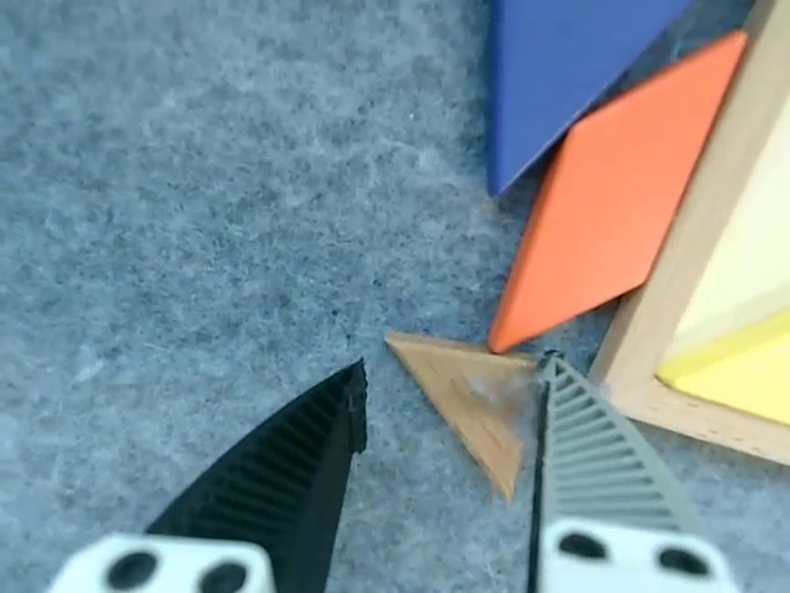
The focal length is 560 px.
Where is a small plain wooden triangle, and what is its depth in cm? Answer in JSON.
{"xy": [475, 400], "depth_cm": 12.7}
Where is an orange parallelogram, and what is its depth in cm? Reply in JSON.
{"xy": [617, 198], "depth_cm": 10.6}
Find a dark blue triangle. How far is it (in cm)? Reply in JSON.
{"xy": [563, 68], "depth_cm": 10.0}
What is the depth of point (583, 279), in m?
0.111
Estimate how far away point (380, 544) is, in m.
0.140
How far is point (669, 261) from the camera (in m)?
0.109
